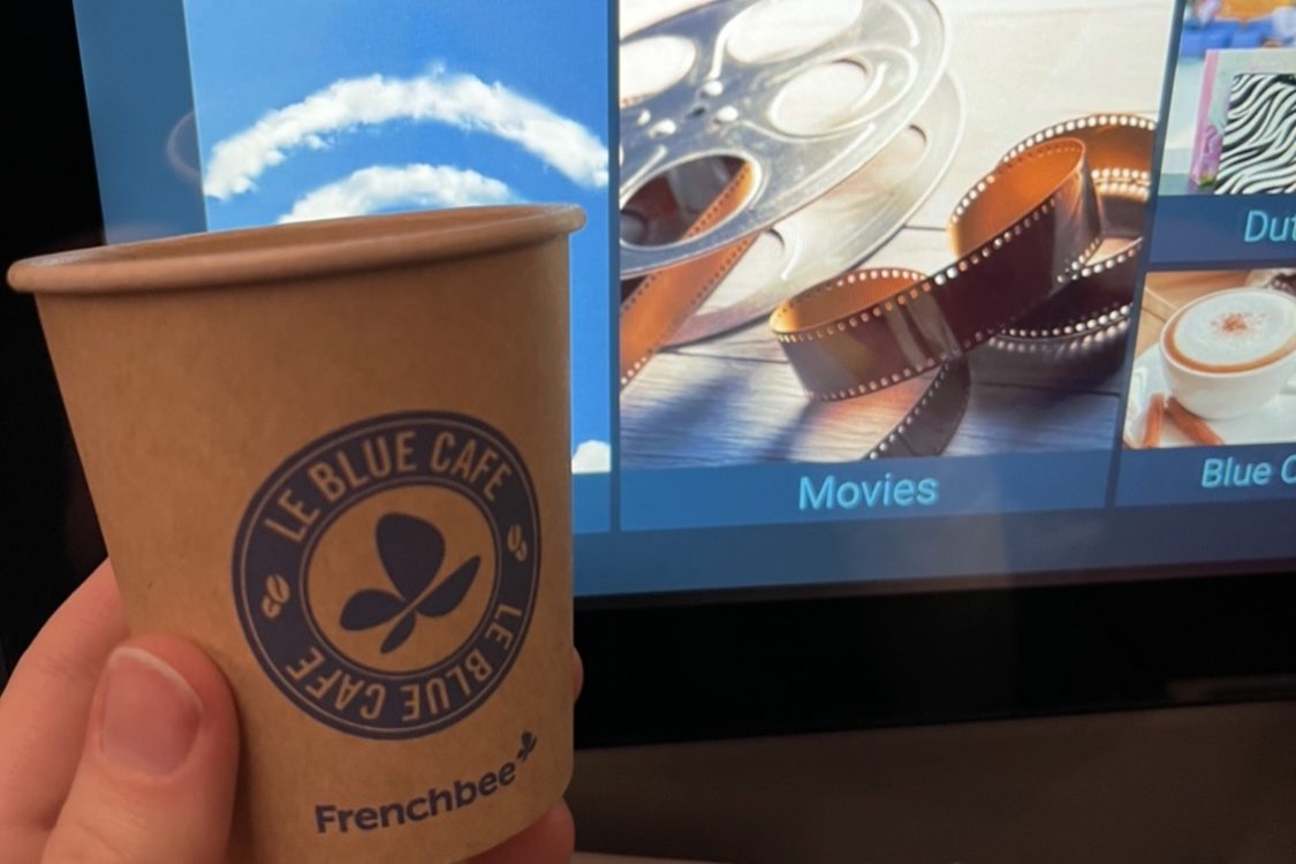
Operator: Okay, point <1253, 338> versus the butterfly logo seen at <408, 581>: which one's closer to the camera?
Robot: The butterfly logo seen at <408, 581> is the nearer one.
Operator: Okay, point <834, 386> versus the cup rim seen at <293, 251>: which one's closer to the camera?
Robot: The cup rim seen at <293, 251> is the nearer one.
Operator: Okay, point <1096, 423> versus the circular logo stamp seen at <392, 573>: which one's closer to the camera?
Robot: The circular logo stamp seen at <392, 573> is the nearer one.
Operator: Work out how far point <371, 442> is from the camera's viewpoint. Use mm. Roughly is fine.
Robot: Close to 181mm.
